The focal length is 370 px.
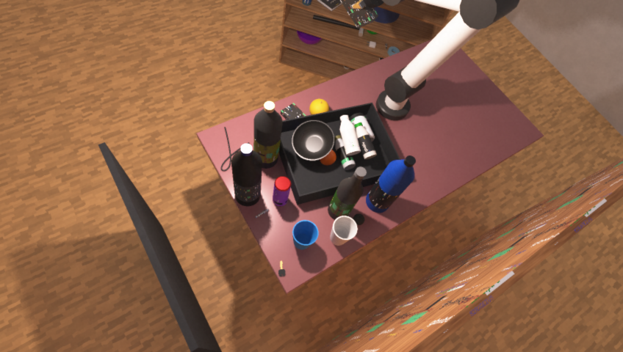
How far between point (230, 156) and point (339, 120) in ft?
1.473

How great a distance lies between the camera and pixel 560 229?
0.790m

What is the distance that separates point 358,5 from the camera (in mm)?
1287

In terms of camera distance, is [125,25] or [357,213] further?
[125,25]

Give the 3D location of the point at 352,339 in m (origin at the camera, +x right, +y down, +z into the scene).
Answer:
(0.139, 0.559, 1.244)

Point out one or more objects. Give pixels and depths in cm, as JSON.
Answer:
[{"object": "cup", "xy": [343, 230], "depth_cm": 122.7}, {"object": "bottle", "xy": [267, 134], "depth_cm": 110.8}]

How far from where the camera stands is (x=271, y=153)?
121.9 cm

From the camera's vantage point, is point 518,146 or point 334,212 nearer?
point 334,212

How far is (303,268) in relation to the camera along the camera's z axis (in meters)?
1.168

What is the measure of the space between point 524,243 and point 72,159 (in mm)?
2077

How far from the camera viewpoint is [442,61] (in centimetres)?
118.3

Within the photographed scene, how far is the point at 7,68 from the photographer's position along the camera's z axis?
2.114 m

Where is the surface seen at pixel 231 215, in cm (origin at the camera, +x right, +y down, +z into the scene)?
(-41.8, 21.0, 191.5)

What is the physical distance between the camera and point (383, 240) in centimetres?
197.8

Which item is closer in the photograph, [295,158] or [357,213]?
[357,213]

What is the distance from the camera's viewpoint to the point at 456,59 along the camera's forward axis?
1700 mm

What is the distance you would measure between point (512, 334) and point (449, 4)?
1654 mm

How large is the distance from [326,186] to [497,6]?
735 mm
